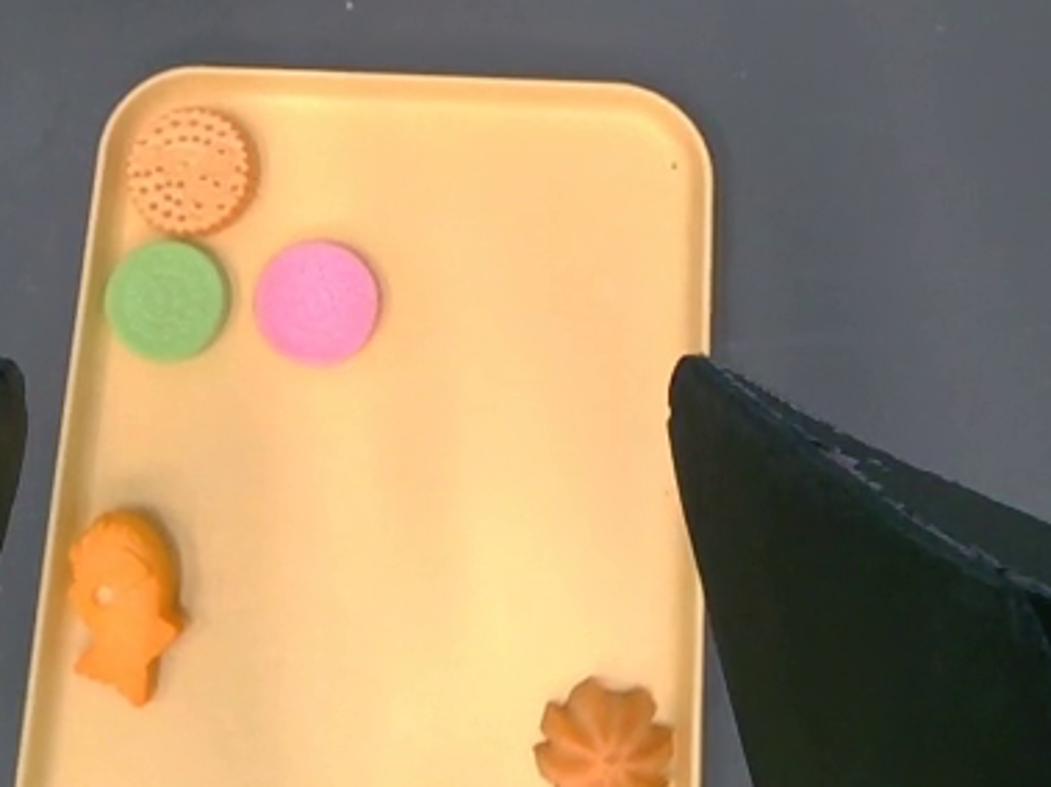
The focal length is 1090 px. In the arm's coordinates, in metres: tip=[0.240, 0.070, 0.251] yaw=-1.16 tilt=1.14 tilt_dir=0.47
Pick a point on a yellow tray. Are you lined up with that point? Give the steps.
Yellow tray: at (431, 530)
Going straight down, the gripper lands at: (436, 472)
Gap right in the picture ≈ -0.002 m
Gap up in the picture ≈ -0.020 m
Picture right, in the arm's axes = (cos(yaw), sin(yaw)) = (cos(-1.16), sin(-1.16)) = (0.399, -0.917)
Picture up, in the arm's axes = (-sin(yaw), cos(yaw)) = (0.917, 0.399)
Move = gap right × picture right + gap up × picture up = -0.002 × (0.399, -0.917) + (-0.020) × (0.917, 0.399) = (-0.019, -0.006) m
Target = tip + move = (0.240, 0.070) + (-0.019, -0.006) = (0.221, 0.064) m
Length of the move = √((-0.019)² + (-0.006)²) = 0.01992 m
Lined up (within 0.02 m)? 0.01992 < 0.02, so yes
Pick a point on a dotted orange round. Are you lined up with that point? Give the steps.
Dotted orange round: at (189, 162)
Going straight down, the gripper lands at: (436, 472)
Gap right in the picture ≈ -0.088 m
Gap up in the picture ≈ 0.110 m
Picture right, in the arm's axes = (cos(yaw), sin(yaw)) = (cos(-1.16), sin(-1.16)) = (0.399, -0.917)
Picture up, in the arm's axes = (-sin(yaw), cos(yaw)) = (0.917, 0.399)
Move = gap right × picture right + gap up × picture up = -0.088 × (0.399, -0.917) + 0.110 × (0.917, 0.399) = (0.066, 0.125) m
Target = tip + move = (0.240, 0.070) + (0.066, 0.125) = (0.306, 0.195) m
Length of the move = √(0.066² + 0.125²) = 0.141 m
Lined up (within 0.02 m)? 0.141 ≥ 0.02, so no
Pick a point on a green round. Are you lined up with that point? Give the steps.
Green round: at (164, 292)
Going straight down, the gripper lands at: (436, 472)
Gap right in the picture ≈ -0.097 m
Gap up in the picture ≈ 0.063 m
Picture right, in the arm's axes = (cos(yaw), sin(yaw)) = (cos(-1.16), sin(-1.16)) = (0.399, -0.917)
Picture up, in the arm's axes = (-sin(yaw), cos(yaw)) = (0.917, 0.399)
Move = gap right × picture right + gap up × picture up = -0.097 × (0.399, -0.917) + 0.063 × (0.917, 0.399) = (0.019, 0.114) m
Target = tip + move = (0.240, 0.070) + (0.019, 0.114) = (0.259, 0.184) m
Length of the move = √(0.019² + 0.114²) = 0.116 m
Lined up (within 0.02 m)? 0.116 ≥ 0.02, so no
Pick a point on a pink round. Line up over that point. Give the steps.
Pink round: at (311, 292)
Going straight down, the gripper lands at: (436, 472)
Gap right in the picture ≈ -0.044 m
Gap up in the picture ≈ 0.063 m
Picture right, in the arm's axes = (cos(yaw), sin(yaw)) = (cos(-1.16), sin(-1.16)) = (0.399, -0.917)
Picture up, in the arm's axes = (-sin(yaw), cos(yaw)) = (0.917, 0.399)
Move = gap right × picture right + gap up × picture up = -0.044 × (0.399, -0.917) + 0.063 × (0.917, 0.399) = (0.040, 0.065) m
Target = tip + move = (0.240, 0.070) + (0.040, 0.065) = (0.280, 0.135) m
Length of the move = √(0.040² + 0.065²) = 0.076 m
Lined up already (within 0.02 m)? 0.076 ≥ 0.02, so no
